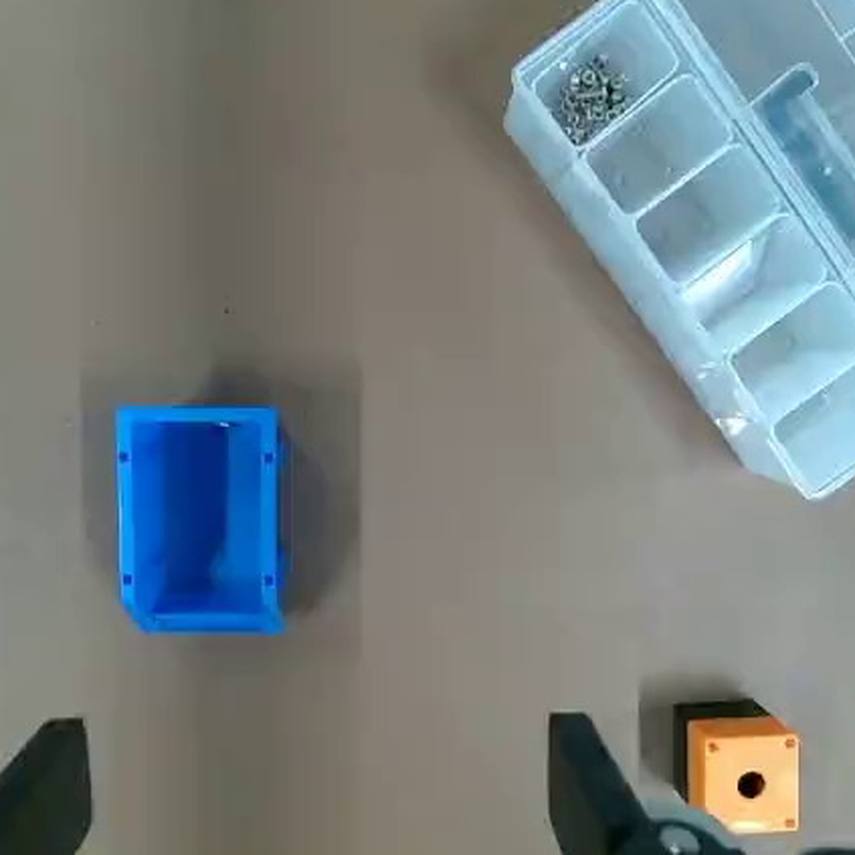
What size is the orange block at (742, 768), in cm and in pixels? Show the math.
Actual size ~ 8.8 cm
Opposite edges: (742, 718), (742, 833)
Size in the image = 833 - 718 = 115 px
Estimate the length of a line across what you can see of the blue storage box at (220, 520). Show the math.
Actual size ~ 11.1 cm
Opposite edges: (120, 522), (276, 519)
Size in the image = sqrt((276 - 120)**2 + (522 - 519)**2) = 156 px
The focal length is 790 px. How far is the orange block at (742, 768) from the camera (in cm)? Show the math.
Distance from the camera = focal length * actual size / size in the image = 790 * 8.8 / 115 = 60.5 cm
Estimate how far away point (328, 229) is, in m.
0.614
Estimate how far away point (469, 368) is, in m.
0.623
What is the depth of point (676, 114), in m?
0.538
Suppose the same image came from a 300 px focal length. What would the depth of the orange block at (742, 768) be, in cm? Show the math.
Distance from the camera = focal length * actual size / size in the image = 300 * 8.8 / 115 = 23.0 cm
